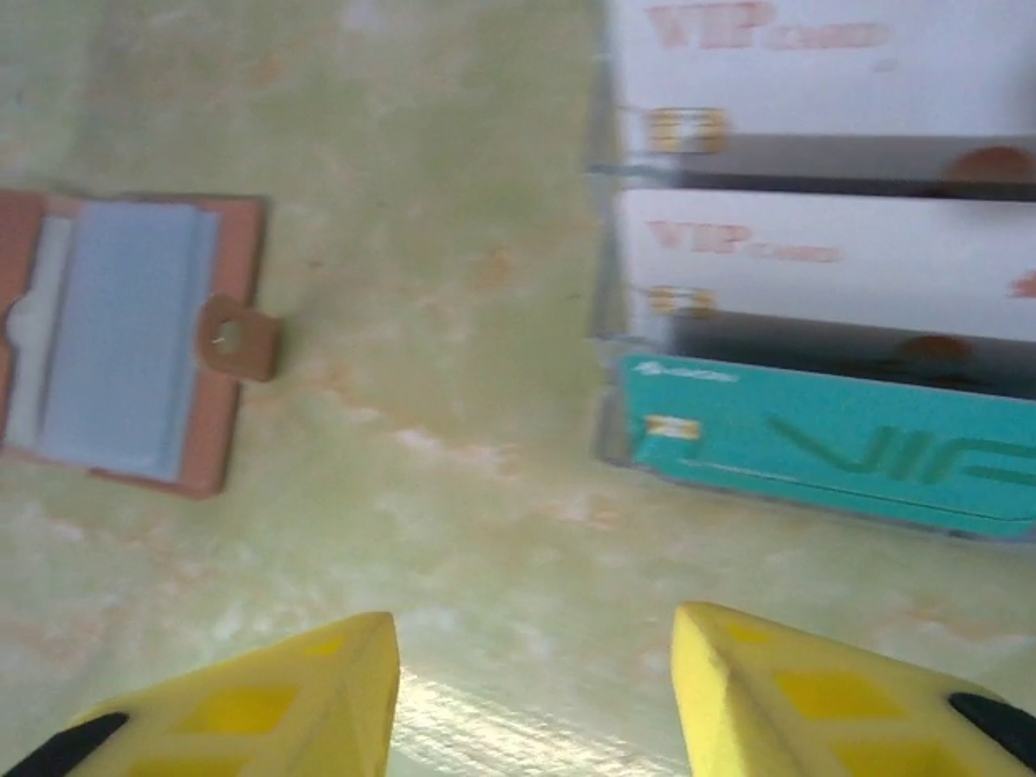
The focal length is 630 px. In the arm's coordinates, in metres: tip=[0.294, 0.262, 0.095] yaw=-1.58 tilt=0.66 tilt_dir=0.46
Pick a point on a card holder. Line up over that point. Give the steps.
Card holder: pixel (122, 339)
Spot straight below the gripper: (635, 564)
Gap right in the picture: about -0.175 m
Gap up in the picture: about 0.075 m
Picture right, in the arm's axes = (cos(yaw), sin(yaw)) = (cos(-1.58), sin(-1.58)) = (-0.009, -1.000)
Picture up, in the arm's axes = (-sin(yaw), cos(yaw)) = (1.000, -0.009)
Move = gap right * picture right + gap up * picture up = -0.175 * (-0.009, -1.000) + 0.075 * (1.000, -0.009) = (0.077, 0.174) m
Goal = tip + move = (0.294, 0.262) + (0.077, 0.174) = (0.371, 0.436) m
Distance to move = sqrt(0.077^2 + 0.174^2) = 0.190 m
Lined up before moving (within 0.02 m)? 0.190 >= 0.02, so no
